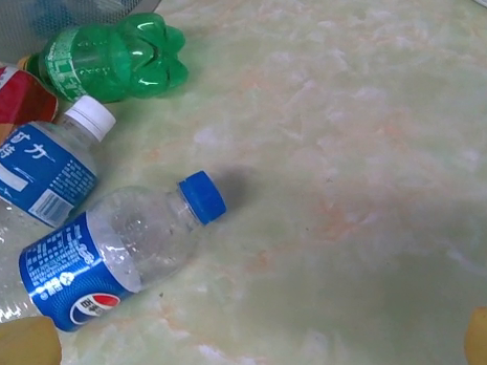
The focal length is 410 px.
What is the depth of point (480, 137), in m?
0.244
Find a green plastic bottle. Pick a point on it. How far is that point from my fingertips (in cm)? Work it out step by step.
Where the fingertips would meet: at (260, 332), depth ≈ 9.3 cm
Green plastic bottle: at (126, 59), depth ≈ 29.4 cm
Forward = object depth - fingertip depth = 29.4 - 9.3 = 20.1 cm
Right of the fingertips ≈ -9.4 cm
Down from the fingertips ≈ -11.8 cm
Total distance = √(forward² + right² + down²) = √(20.1² + (-9.4)² + (-11.8)²) = 25.1 cm
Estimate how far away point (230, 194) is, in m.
0.273
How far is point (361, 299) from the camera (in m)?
0.217
